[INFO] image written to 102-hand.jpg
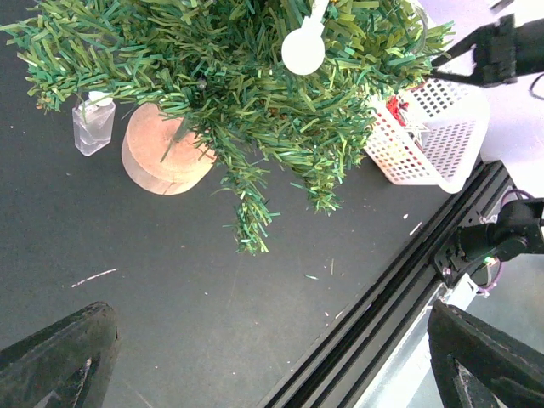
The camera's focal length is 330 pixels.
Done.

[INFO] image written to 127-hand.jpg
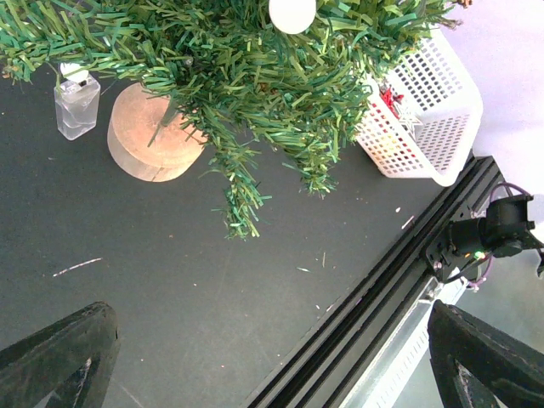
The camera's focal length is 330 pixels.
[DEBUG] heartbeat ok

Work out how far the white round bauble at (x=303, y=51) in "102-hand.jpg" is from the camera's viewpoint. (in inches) Roughly 4.6 inches.
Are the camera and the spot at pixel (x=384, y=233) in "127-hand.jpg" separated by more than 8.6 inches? Yes.
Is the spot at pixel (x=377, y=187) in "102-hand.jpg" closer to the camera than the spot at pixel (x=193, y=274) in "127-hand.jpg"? No.
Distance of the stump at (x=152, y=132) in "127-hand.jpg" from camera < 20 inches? Yes.
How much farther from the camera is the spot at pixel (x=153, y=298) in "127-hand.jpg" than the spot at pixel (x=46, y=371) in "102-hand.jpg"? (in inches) 10.7 inches.
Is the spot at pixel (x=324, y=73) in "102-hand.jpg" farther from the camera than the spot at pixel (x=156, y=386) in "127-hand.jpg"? No.
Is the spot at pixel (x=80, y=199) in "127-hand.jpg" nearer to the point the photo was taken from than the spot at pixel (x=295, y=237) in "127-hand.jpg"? Yes.
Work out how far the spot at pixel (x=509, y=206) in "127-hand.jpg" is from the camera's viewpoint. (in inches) Roughly 20.5 inches.
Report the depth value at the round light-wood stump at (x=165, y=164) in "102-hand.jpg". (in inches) Roughly 13.2 inches.
